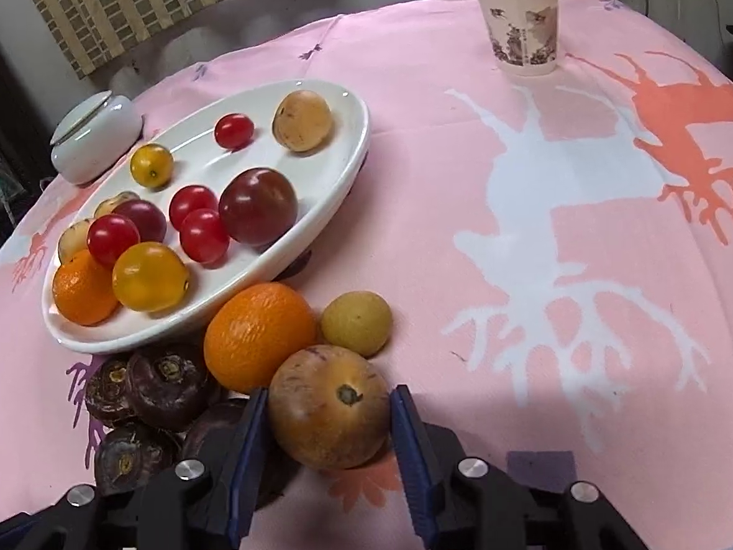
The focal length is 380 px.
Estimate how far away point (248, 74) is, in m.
0.395
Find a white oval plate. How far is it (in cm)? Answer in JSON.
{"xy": [356, 155], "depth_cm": 17.3}
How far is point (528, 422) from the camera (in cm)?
11.2
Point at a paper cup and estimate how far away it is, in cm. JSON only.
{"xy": [521, 22], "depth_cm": 19.4}
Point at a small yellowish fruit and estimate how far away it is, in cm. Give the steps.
Pixel: (356, 322)
Opposite edges: (325, 308), (391, 333)
Span in the image = √((391 - 325)² + (333 - 308)²) = 71 px
Real span ≈ 2.7 cm
Distance = focal length · real span / span in the image = 380 · 2.7 / 71 = 14.5 cm
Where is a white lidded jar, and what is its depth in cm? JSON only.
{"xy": [96, 137], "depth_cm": 37.8}
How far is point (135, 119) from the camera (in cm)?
42.0
